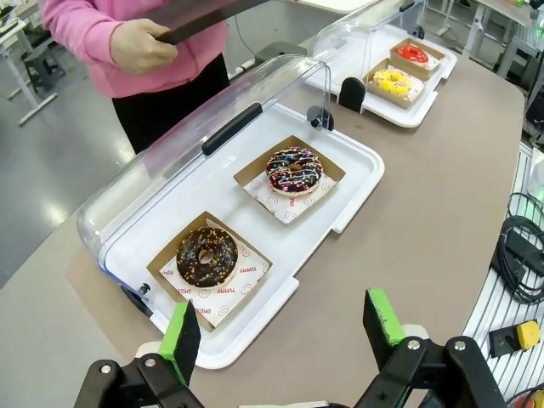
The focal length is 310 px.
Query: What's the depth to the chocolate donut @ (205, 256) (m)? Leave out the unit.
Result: 0.441
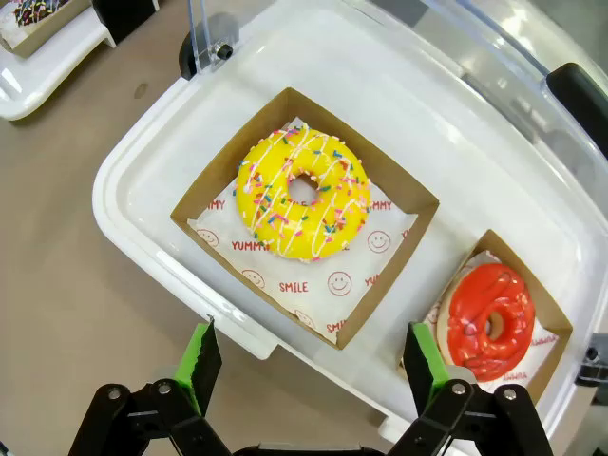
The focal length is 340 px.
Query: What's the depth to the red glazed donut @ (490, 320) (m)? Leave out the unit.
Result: 0.238
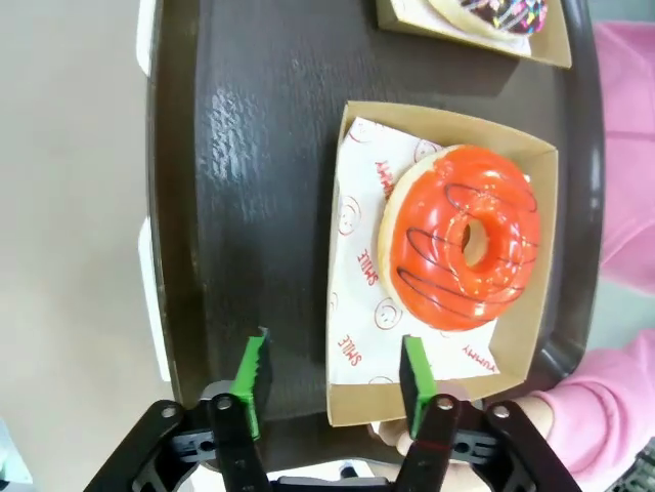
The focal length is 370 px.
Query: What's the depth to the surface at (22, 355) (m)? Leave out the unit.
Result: 0.309
